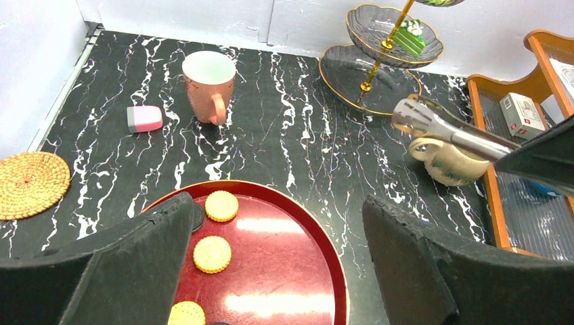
Of the beige mug at (450,162) or the pink pastry, which would a right-moving sweep hit last?
Answer: the beige mug
Sliding the pink pastry straight sideways out of the frame, which way is the shorter trip, right or left?
Answer: left
To approach the beige mug at (450,162) from its side facing toward the gripper, should you come in from the left or right, in the camera's view?
Answer: left
Ranking the objects by how close they appear to the image's bottom edge, closest first, does the pink-sided mug at (208,84) rank above the beige mug at (450,162)?
Answer: no
